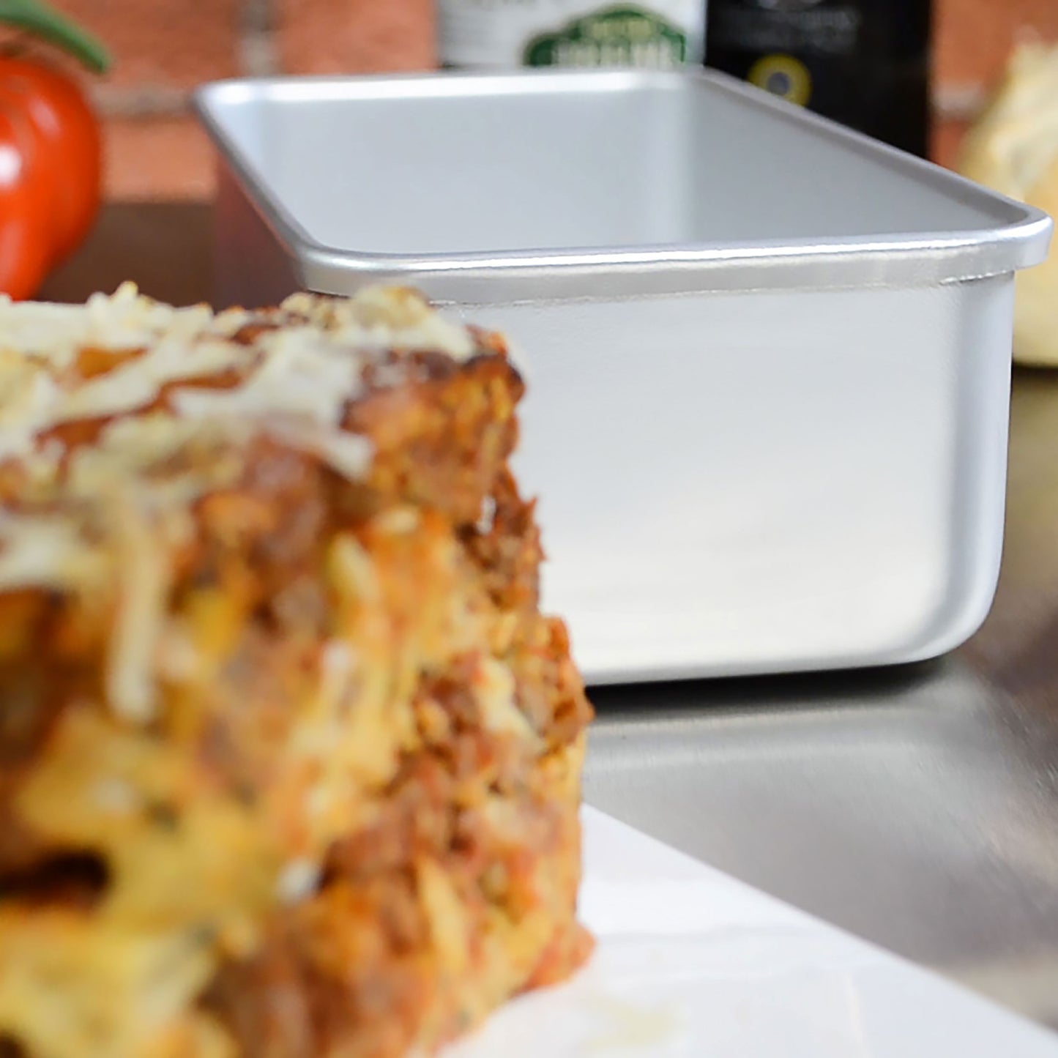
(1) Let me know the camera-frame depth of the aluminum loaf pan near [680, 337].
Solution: I'd estimate 41.6 cm.
